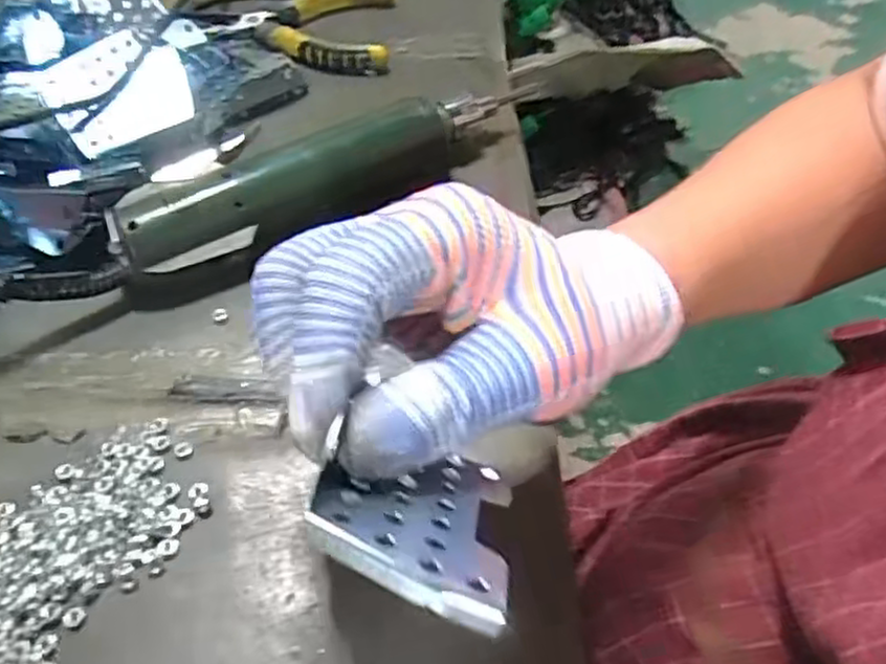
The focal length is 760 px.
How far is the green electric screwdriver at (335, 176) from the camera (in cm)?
41.1
